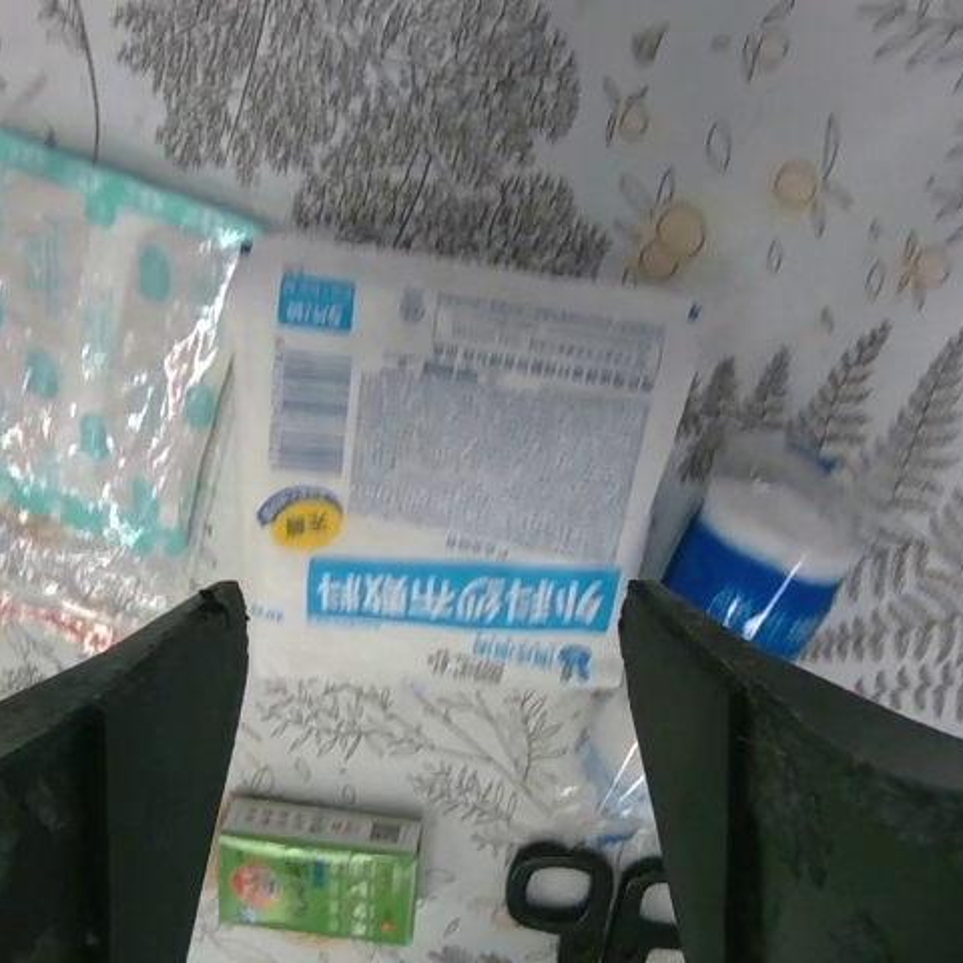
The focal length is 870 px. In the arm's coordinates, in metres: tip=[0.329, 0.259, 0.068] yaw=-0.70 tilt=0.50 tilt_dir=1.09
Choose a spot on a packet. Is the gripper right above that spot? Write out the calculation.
Packet: pixel (462, 392)
Spot straight below the gripper: (460, 493)
Gap right in the picture ≈ 0.000 m
Gap up in the picture ≈ 0.023 m
Picture right, in the arm's axes = (cos(yaw), sin(yaw)) = (cos(-0.70), sin(-0.70)) = (0.765, -0.644)
Picture up, in the arm's axes = (-sin(yaw), cos(yaw)) = (0.644, 0.765)
Move = gap right × picture right + gap up × picture up = 0.000 × (0.765, -0.644) + 0.023 × (0.644, 0.765) = (0.015, 0.018) m
New position = tip + move = (0.329, 0.259) + (0.015, 0.018) = (0.344, 0.277) m
Length of the move = √(0.015² + 0.018²) = 0.023 m
Lined up (within 0.02 m)? 0.023 ≥ 0.02, so no
